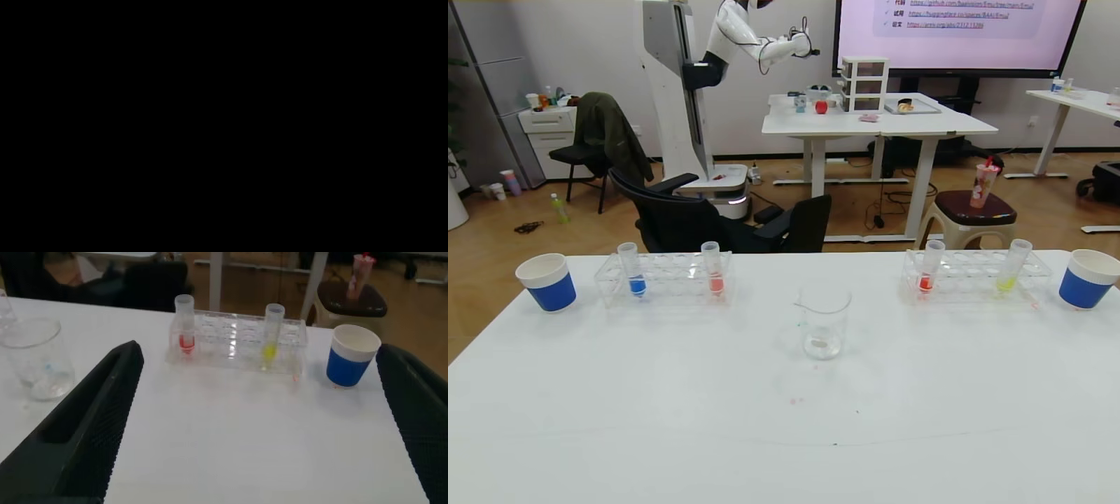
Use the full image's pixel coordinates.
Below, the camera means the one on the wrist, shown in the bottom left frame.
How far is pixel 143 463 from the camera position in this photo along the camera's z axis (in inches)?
16.02

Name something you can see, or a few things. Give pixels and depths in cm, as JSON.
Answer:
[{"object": "red tube", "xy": [185, 325], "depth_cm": 50.4}]

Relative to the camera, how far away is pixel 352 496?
37.8cm

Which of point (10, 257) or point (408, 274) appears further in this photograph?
point (408, 274)

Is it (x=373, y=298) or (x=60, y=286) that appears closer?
(x=60, y=286)

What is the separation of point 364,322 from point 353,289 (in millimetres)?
151

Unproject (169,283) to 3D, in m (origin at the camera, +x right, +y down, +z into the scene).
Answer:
(-0.177, -0.310, 0.991)

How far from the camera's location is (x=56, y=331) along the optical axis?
0.449 meters

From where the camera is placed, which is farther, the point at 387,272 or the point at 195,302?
the point at 387,272

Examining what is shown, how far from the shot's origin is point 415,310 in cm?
225.2

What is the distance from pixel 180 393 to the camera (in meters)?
0.502

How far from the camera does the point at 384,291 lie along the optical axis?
2478mm

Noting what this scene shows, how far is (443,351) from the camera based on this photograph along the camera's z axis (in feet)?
6.136

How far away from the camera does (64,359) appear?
1.519ft

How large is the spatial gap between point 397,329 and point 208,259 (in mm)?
1759

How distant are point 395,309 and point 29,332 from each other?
244.7cm

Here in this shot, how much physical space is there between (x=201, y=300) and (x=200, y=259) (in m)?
0.812

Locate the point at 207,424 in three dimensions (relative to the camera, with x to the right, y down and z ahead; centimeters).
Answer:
(-2.4, 6.9, 45.6)
